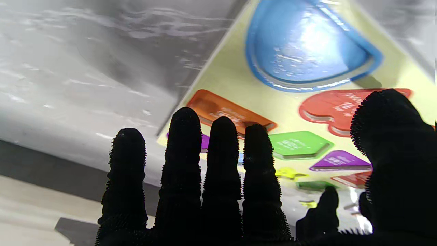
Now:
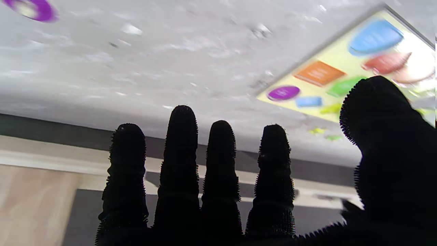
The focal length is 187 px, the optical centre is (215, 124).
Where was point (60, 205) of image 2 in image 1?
out of view
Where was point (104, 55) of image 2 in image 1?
out of view
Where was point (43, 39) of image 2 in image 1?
out of view
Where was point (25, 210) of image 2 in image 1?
out of view
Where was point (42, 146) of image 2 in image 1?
out of view
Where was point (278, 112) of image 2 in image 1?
hidden
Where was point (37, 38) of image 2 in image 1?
out of view
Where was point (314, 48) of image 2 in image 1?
hidden
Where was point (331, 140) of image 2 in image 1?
hidden
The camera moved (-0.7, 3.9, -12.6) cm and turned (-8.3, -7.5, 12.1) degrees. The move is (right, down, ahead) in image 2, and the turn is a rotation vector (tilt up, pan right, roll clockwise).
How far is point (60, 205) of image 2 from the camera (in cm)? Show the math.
Same point in image 1: out of view, so can't triangulate
Depth by eye ≈ 42.1 cm
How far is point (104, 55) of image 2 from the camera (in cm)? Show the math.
Same point in image 1: out of view, so can't triangulate
Depth by eye ≈ 22.8 cm
